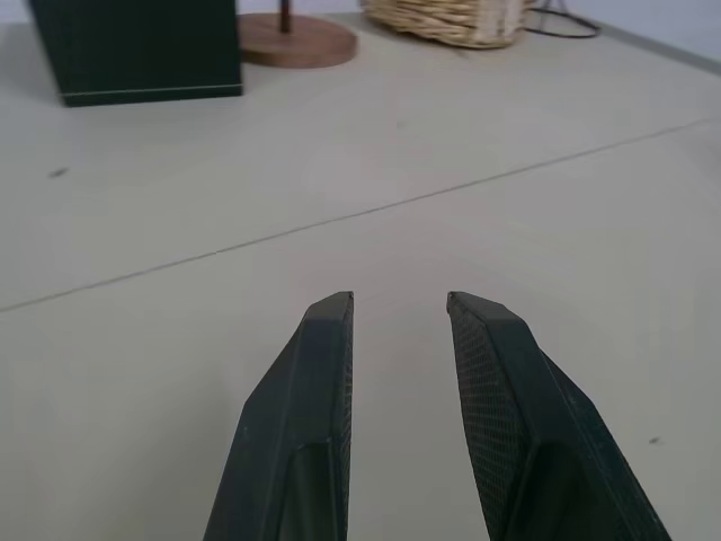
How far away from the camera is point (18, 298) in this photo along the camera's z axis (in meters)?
0.166

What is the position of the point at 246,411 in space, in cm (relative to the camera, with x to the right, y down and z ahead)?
(-1.7, 2.1, 6.5)

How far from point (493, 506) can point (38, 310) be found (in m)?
0.170

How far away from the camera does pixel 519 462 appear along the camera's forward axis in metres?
0.061

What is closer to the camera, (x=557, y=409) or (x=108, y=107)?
(x=557, y=409)

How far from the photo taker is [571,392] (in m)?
0.065

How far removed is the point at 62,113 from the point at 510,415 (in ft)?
1.087

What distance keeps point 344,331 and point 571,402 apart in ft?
0.120

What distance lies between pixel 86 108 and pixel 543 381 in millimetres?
333

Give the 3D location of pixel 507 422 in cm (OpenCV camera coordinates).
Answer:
(2.1, 2.2, 6.4)

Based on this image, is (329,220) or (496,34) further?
(496,34)

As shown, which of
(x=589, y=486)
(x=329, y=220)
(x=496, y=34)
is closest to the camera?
(x=589, y=486)

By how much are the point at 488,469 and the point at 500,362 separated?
1.9 centimetres

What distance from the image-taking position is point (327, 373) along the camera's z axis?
67 millimetres

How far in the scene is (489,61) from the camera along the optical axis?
45.9 centimetres

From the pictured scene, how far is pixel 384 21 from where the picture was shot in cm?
49.9

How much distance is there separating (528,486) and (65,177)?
0.257m

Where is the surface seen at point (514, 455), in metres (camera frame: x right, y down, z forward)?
(0.022, 0.026, 0.062)

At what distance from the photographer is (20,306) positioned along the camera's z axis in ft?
0.538

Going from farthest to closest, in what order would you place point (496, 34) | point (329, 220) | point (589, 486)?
point (496, 34)
point (329, 220)
point (589, 486)

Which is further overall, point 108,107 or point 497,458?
point 108,107

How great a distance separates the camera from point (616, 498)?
54mm

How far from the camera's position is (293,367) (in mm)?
69
